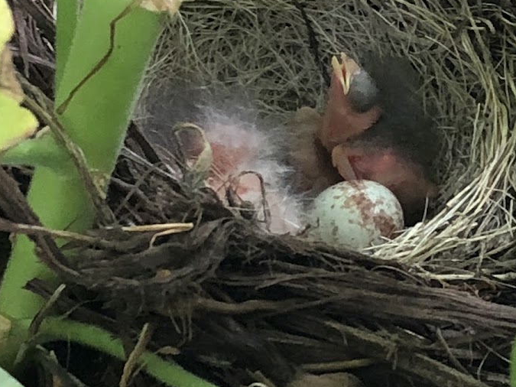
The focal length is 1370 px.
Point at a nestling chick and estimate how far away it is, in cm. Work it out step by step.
Pixel: (373, 133)
Endpoints: (339, 58), (416, 221)
Size in the image = √((416 - 339)² + (221 - 58)²) = 180 px
Physical size ≈ 4.0 cm
Distance = focal length · physical size / size in the image = 1370 · 4.0 / 180 = 30.4 cm
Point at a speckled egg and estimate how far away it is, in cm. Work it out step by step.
Pixel: (355, 215)
Endpoints: (307, 220), (402, 210)
Size in the image = √((402 - 307)² + (220 - 210)²) = 96 px
Physical size ≈ 1.8 cm
Distance = focal length · physical size / size in the image = 1370 · 1.8 / 96 = 25.7 cm
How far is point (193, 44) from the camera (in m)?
0.300
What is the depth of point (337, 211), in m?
0.266
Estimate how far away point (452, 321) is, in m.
0.211
